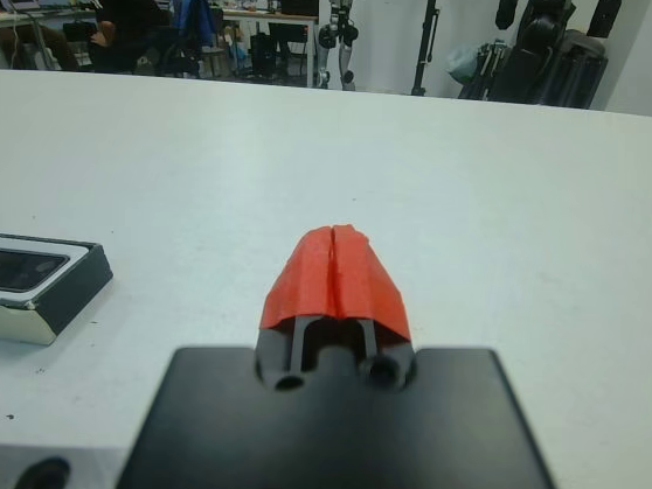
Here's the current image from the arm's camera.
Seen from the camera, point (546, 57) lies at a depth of 145.6 centimetres.
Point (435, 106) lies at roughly 53.2 centimetres from the camera.
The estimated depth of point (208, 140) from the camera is 37.0 centimetres.
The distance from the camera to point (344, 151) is 36.0 centimetres.
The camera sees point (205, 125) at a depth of 40.9 centimetres.
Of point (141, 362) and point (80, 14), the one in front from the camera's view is point (141, 362).
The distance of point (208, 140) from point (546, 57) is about 163.1 centimetres.
